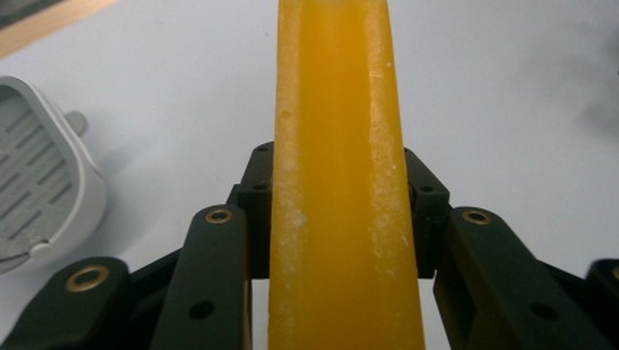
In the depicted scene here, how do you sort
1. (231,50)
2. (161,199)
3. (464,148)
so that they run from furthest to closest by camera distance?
1. (231,50)
2. (464,148)
3. (161,199)

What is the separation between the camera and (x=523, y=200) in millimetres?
234

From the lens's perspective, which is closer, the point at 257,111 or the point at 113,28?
the point at 257,111

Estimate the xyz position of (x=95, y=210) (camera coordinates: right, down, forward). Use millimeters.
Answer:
(-130, 22, 192)

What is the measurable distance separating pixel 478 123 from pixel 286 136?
0.762 feet

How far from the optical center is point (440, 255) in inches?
3.25

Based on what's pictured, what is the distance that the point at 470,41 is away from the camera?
0.29m

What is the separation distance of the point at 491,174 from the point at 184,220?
0.23 meters

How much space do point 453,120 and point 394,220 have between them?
0.22 m

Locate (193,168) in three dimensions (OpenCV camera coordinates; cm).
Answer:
(-8.6, -0.4, 23.7)

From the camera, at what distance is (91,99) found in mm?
259

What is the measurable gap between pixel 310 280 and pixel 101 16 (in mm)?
343

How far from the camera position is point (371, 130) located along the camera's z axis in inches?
3.17

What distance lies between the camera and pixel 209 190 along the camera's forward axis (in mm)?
231

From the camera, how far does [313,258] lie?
2.78 inches

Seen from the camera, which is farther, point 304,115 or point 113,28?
point 113,28

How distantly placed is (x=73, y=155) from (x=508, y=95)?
326mm

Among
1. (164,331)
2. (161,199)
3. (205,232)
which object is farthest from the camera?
(161,199)

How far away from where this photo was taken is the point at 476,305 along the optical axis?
61 mm

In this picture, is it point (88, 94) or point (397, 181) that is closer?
point (397, 181)

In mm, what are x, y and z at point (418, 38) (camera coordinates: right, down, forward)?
(103, -127, 293)

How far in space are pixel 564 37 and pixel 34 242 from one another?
45.7 cm

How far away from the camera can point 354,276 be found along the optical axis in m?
0.07
